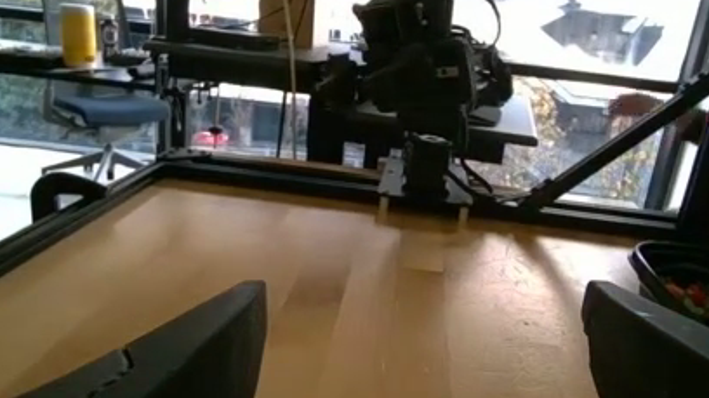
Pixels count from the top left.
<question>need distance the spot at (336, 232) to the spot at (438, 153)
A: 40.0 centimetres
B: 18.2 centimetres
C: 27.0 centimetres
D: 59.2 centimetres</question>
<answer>B</answer>
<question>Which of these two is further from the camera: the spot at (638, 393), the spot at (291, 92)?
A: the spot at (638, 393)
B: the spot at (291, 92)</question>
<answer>B</answer>
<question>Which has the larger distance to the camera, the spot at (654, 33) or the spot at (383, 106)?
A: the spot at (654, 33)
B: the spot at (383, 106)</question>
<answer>A</answer>
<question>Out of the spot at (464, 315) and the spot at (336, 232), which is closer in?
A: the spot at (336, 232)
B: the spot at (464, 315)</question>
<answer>B</answer>
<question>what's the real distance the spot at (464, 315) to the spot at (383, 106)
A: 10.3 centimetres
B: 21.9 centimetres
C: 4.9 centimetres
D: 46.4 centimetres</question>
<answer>B</answer>
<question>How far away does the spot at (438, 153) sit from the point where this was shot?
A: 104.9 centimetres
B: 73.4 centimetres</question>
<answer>B</answer>
